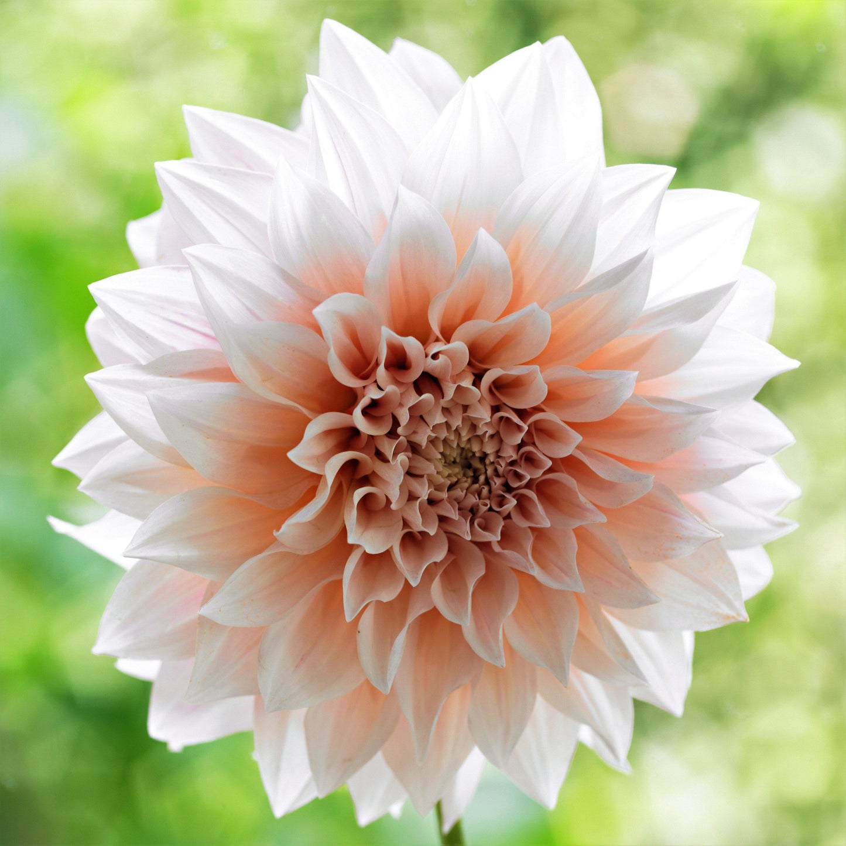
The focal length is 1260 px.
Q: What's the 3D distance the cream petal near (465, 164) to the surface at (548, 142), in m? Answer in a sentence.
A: Taking depth into account, the cream petal near (465, 164) and the surface at (548, 142) are 0.029 m apart.
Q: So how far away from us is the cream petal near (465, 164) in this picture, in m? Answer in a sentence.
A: The distance between the camera and the cream petal near (465, 164) comes out to 0.314 m.
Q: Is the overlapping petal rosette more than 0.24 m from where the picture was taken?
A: Yes
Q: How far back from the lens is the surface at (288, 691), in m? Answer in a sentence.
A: Looking through the camera, the surface at (288, 691) is about 0.327 m away.
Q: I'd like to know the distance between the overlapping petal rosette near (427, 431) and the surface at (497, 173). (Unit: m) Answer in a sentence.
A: A straight line from the overlapping petal rosette near (427, 431) to the surface at (497, 173) would be 0.067 m long.
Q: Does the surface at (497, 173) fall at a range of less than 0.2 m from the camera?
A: No
